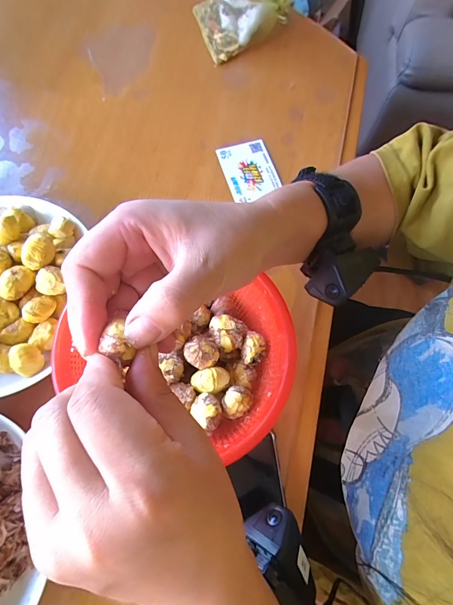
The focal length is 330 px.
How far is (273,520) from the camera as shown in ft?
0.70

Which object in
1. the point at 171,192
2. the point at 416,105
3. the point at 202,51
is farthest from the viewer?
the point at 416,105

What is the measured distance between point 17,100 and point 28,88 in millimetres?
22

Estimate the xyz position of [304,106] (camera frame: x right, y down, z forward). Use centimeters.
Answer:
(9.3, -23.2, 39.8)

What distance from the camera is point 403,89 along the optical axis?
0.81 m

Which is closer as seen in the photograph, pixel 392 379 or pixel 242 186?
pixel 392 379

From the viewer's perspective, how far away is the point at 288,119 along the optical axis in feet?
1.28

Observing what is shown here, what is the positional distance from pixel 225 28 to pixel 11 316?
1.333 ft

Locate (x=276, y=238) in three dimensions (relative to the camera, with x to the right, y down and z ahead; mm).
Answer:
(31, -38, 202)

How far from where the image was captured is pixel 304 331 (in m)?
0.31

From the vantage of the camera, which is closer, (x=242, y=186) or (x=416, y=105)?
(x=242, y=186)

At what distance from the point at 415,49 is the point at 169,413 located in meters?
0.99

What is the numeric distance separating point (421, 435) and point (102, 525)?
21.0cm

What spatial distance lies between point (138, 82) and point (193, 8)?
14.1 centimetres

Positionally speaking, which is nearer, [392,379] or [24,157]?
[392,379]

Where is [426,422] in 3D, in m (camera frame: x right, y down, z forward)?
(0.136, 0.082, 0.223)

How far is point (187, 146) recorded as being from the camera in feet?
1.21

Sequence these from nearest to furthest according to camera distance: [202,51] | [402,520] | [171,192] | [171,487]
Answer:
1. [171,487]
2. [402,520]
3. [171,192]
4. [202,51]

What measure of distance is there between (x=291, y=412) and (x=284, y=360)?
0.222ft

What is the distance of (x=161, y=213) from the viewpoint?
0.17 metres

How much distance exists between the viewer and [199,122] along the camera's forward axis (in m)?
0.38

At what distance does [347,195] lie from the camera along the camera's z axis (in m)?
0.24

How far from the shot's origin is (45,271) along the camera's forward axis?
10.47 inches
